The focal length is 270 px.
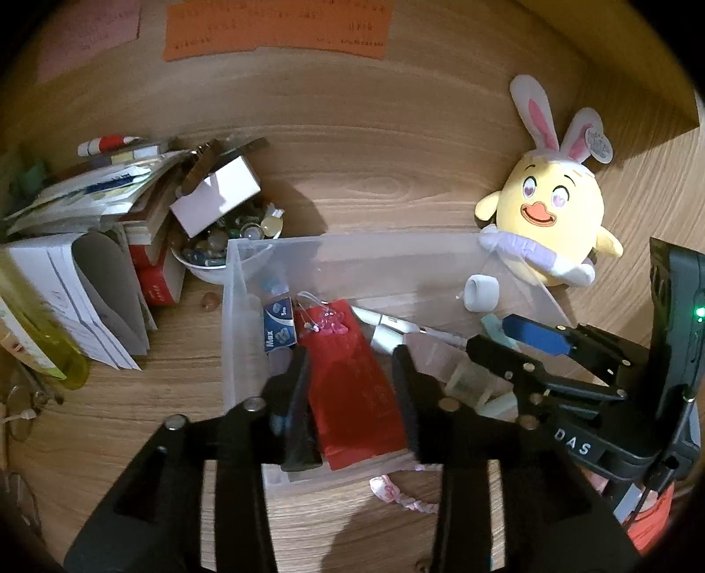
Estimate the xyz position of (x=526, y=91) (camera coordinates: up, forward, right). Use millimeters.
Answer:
(238, 215, 216)

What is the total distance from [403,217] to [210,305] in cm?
25.8

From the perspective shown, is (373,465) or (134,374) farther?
(134,374)

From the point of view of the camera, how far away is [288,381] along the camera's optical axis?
91mm

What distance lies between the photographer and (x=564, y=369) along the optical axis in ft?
0.545

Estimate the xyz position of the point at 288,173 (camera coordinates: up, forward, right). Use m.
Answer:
(0.119, 0.263, -0.066)

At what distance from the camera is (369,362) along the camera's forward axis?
0.189m

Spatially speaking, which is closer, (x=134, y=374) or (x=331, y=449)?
(x=331, y=449)

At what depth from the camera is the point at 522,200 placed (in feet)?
0.898

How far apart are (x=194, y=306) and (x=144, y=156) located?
14.5 cm

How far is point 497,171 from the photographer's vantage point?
0.325 meters

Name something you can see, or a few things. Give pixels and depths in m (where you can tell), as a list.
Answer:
- white pen (389, 322): 0.228 m
- white tape roll (480, 293): 0.247 m
- small blue box (279, 329): 0.206 m
- white box (216, 194): 0.184 m
- red packet (353, 388): 0.172 m
- clear plastic bin (229, 309)

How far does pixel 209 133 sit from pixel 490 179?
36.0 cm

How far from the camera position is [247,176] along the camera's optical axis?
7.37 inches

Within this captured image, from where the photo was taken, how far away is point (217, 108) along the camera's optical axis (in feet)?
0.621

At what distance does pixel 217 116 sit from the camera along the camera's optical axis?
0.195 meters

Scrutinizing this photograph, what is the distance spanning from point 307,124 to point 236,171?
3.81 inches

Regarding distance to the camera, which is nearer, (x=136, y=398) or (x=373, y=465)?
(x=373, y=465)
